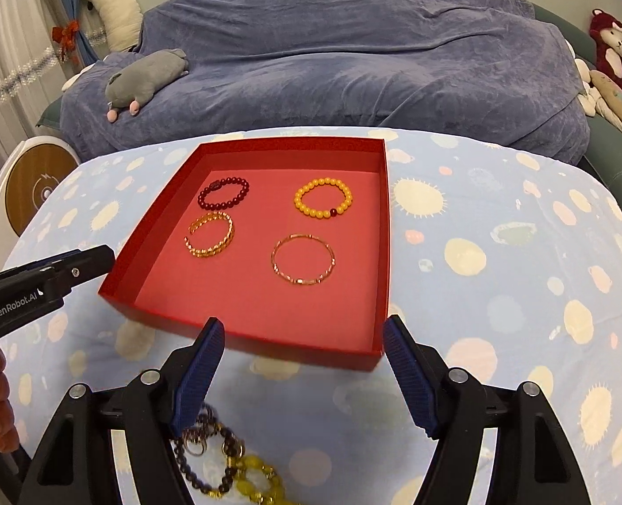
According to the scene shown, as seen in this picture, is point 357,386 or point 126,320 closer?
point 357,386

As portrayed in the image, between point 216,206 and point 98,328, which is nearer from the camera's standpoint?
point 98,328

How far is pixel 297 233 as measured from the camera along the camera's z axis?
0.909ft

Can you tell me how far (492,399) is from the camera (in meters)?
0.07

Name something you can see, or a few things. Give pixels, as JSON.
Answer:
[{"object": "dark bead strand", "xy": [203, 460]}, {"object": "red tray", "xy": [383, 239]}, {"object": "orange bead bracelet", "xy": [324, 198]}, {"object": "thin gold bangle", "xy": [303, 259]}, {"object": "gold chain bangle", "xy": [211, 234]}, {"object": "dark red bead bracelet", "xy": [223, 193]}]

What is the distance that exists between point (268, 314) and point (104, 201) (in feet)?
1.24

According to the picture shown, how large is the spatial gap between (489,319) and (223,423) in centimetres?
23.4

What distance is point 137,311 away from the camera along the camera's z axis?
18.6 centimetres

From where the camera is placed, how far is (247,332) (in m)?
0.22

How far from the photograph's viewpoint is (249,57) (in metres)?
0.97

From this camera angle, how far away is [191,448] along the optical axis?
15.7cm

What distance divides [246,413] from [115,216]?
344mm

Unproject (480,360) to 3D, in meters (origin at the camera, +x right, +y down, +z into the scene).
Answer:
(0.137, 0.087, 0.179)

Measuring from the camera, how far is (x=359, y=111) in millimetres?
732

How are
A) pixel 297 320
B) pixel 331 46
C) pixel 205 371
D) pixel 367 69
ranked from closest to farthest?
1. pixel 205 371
2. pixel 297 320
3. pixel 367 69
4. pixel 331 46

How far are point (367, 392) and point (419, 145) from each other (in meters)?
0.34

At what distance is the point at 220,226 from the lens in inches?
11.62

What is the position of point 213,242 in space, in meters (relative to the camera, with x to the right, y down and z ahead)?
(-0.104, -0.010, 0.281)
